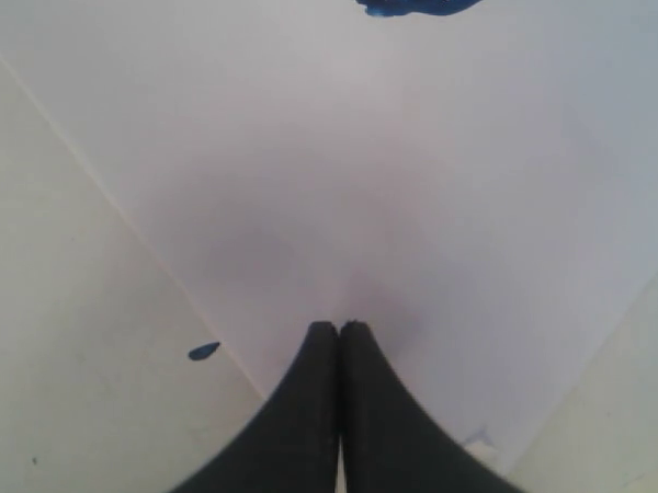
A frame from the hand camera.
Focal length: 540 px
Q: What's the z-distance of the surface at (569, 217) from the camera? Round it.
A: 7 inches.
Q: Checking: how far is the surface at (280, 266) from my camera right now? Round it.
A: 5 inches.
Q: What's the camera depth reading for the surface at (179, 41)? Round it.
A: 6 inches.
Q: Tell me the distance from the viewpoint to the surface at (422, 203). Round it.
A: 6 inches.
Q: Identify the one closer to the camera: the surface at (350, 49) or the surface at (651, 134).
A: The surface at (350, 49).
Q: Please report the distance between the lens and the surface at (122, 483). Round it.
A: 5 inches.
